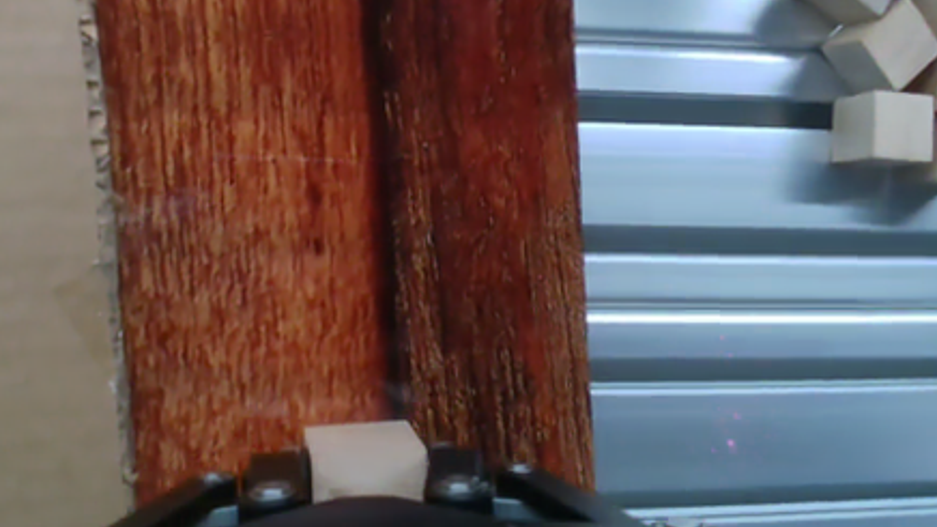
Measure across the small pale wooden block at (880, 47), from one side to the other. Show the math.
Real span: about 2.1 cm
Edge pixels: (865, 24), (906, 85)
Apparent span = sqrt((906 - 865)^2 + (85 - 24)^2) = 73 px
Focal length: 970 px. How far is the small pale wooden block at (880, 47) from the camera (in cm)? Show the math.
Distance from the camera = focal length * real span / apparent span = 970 * 2.1 / 73 = 27.9 cm
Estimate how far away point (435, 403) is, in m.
0.279
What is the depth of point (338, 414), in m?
0.275
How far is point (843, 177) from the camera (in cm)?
30.1
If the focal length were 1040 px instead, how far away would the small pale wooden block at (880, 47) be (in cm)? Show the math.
Distance from the camera = focal length * real span / apparent span = 1040 * 2.1 / 73 = 29.9 cm
